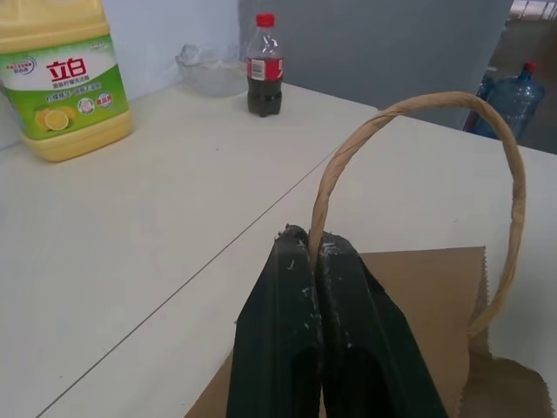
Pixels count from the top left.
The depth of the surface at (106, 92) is 46 cm.
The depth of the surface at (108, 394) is 24 cm.
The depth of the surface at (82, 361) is 26 cm.
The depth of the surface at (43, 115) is 42 cm.
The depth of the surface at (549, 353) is 25 cm.
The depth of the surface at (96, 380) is 25 cm.
